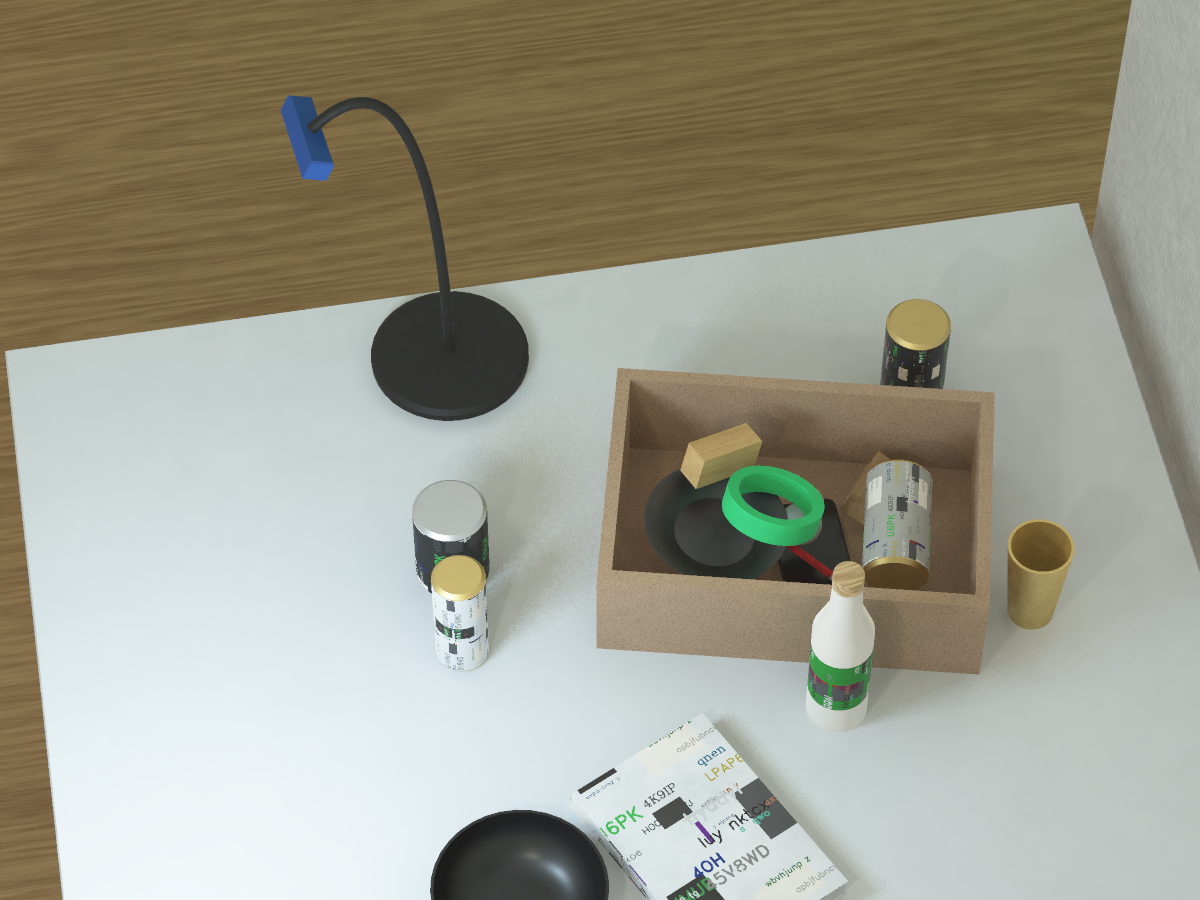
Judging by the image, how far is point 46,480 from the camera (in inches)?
150.68

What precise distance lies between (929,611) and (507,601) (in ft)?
1.42

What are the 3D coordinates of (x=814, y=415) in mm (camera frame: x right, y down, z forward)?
(217, -35, 3777)

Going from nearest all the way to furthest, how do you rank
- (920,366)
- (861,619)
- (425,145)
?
(861,619) < (920,366) < (425,145)

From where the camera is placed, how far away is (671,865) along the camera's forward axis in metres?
3.53

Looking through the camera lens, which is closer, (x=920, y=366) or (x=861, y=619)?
(x=861, y=619)

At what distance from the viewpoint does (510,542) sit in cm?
378.2

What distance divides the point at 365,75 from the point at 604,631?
1.75m

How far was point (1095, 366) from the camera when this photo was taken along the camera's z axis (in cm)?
391.4

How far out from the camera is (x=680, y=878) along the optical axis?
3.53m

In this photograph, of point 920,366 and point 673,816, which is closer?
point 673,816

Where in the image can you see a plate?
[706, 531]

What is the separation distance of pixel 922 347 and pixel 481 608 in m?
0.54

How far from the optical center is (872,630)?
3546 mm

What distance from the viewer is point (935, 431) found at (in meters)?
3.78

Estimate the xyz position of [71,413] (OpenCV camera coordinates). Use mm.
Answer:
(-550, -38, 3878)

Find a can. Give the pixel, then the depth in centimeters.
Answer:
[449,526], 365.9 centimeters

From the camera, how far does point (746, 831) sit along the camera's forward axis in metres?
3.56

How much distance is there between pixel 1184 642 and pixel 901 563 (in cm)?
30.6
